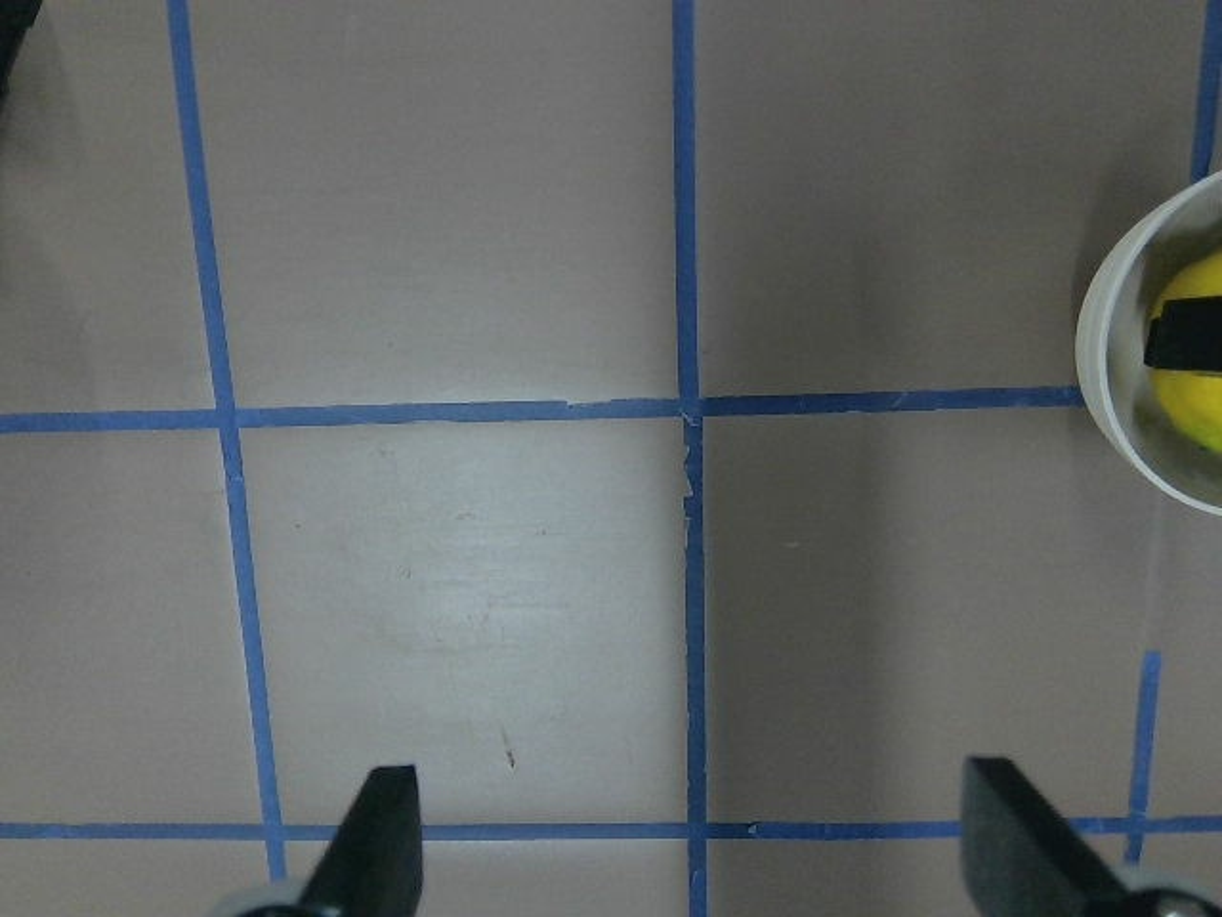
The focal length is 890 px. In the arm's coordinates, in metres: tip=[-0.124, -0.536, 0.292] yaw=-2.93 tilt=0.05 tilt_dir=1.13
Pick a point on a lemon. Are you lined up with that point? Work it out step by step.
Lemon: at (1190, 396)
Spot straight below the gripper: (662, 485)
Error right in the image ≈ 0.231 m
Error up in the image ≈ 0.047 m
Image right, in the arm's axes = (cos(yaw), sin(yaw)) = (cos(-2.93), sin(-2.93)) = (-0.978, -0.210)
Image up, in the arm's axes = (-sin(yaw), cos(yaw)) = (0.210, -0.978)
Move = error right × image right + error up × image up = 0.231 × (-0.978, -0.210) + 0.047 × (0.210, -0.978) = (-0.216, -0.094) m
New position = tip + move = (-0.124, -0.536) + (-0.216, -0.094) = (-0.340, -0.630) m
Distance to move = √((-0.216)² + (-0.094)²) = 0.236 m
Lined up (within 0.02 m)? 0.236 ≥ 0.02, so no
